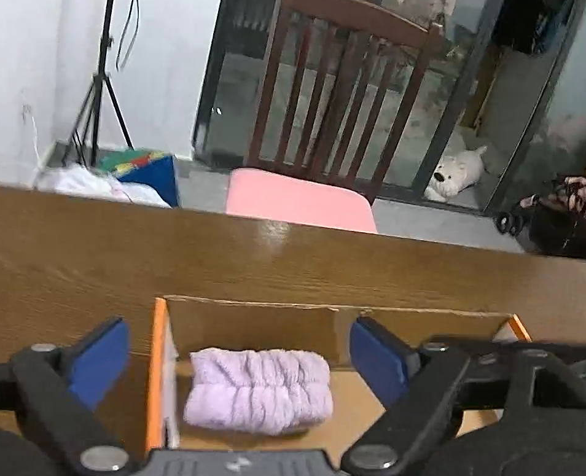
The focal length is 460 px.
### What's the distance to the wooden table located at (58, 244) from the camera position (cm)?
The camera is 40.7 centimetres from the wooden table located at (58, 244).

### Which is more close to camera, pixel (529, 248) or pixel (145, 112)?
That's pixel (145, 112).

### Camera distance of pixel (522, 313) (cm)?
I'd estimate 54.1 centimetres.

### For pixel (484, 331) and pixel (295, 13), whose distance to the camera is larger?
Pixel (295, 13) sits farther back.

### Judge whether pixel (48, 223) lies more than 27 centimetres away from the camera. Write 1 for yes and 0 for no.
1

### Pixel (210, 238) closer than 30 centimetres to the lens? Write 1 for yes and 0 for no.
0

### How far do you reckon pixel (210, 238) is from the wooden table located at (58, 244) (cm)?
16.0 centimetres or so.

